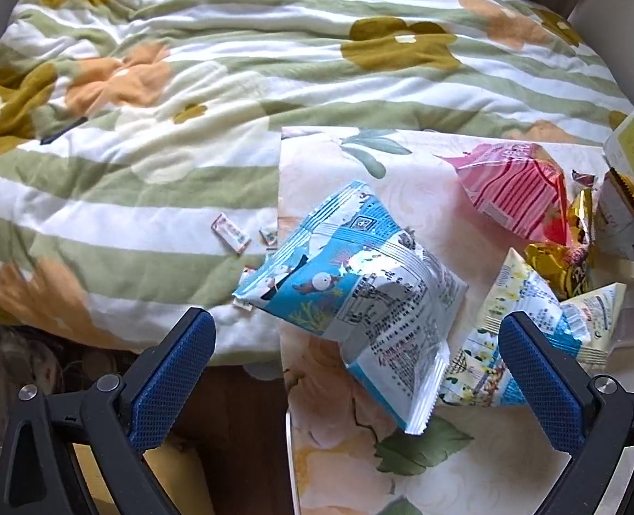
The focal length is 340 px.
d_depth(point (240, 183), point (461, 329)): 254 millimetres
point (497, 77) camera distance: 592 millimetres
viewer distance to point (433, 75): 552 millimetres
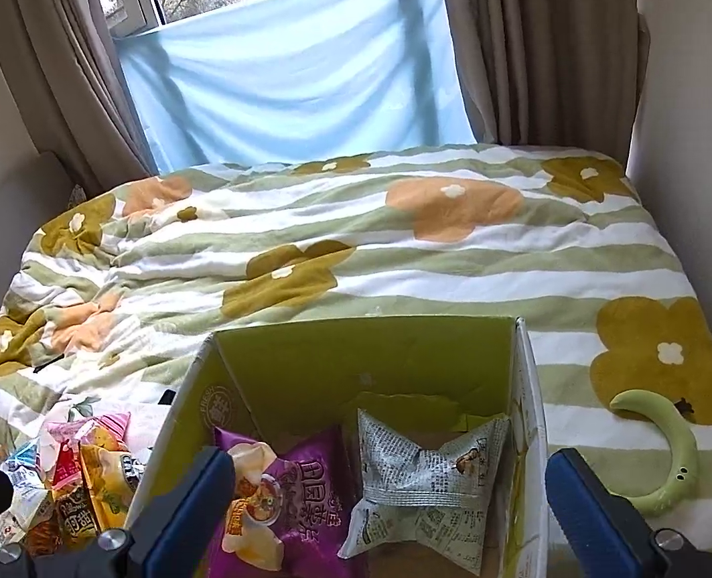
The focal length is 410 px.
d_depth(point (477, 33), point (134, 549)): 901 millimetres
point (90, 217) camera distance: 1172 millimetres
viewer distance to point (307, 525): 257 millimetres
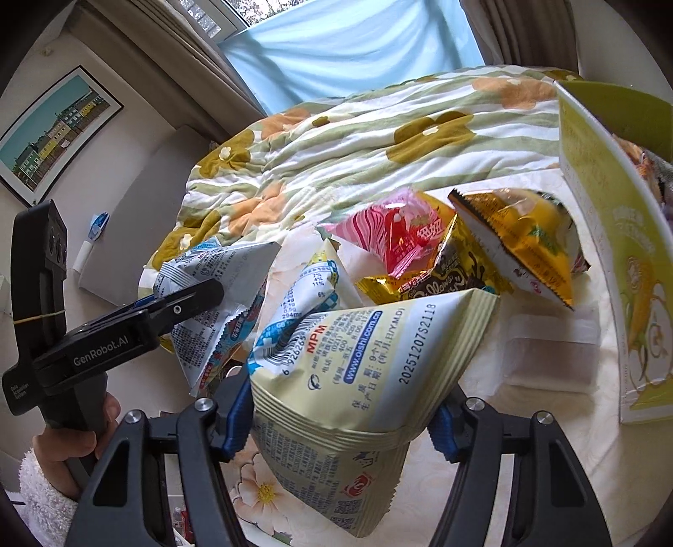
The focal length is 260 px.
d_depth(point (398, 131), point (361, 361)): 583 millimetres
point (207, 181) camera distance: 940 millimetres
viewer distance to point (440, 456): 166 millimetres
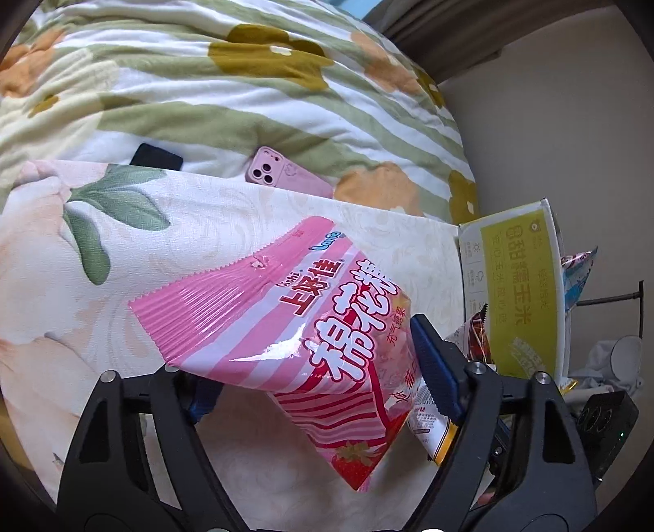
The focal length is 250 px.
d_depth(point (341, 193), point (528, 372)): 272 millimetres
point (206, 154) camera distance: 302 millimetres
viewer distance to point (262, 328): 73 millimetres
